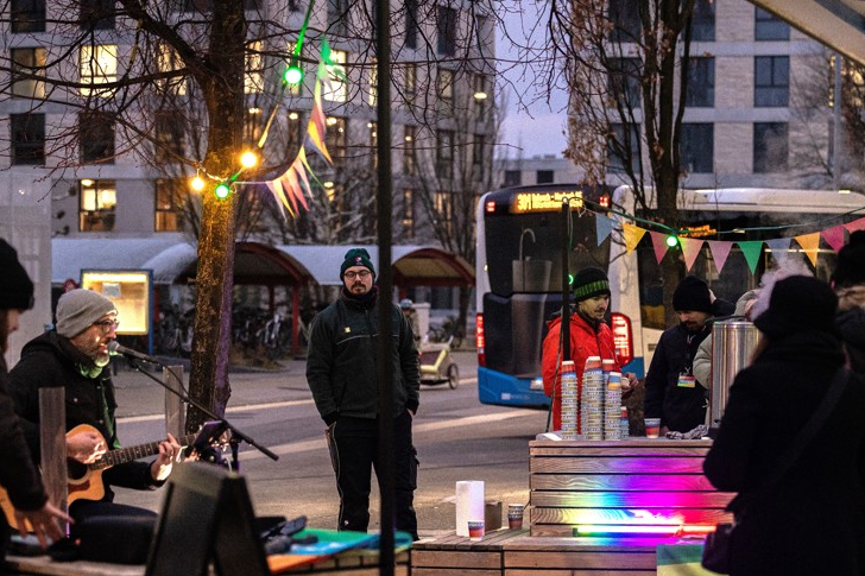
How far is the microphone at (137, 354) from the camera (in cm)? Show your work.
Edges: (109, 343), (159, 365)
Real size across the view: about 23.4 cm
Size in pixels = sqrt((159 - 109)^2 + (365 - 343)^2) = 55 px
Focal length: about 1560 px
Distance = focal length * real size / size in pixels = 1560 * 23.4 / 55 = 663.7 cm
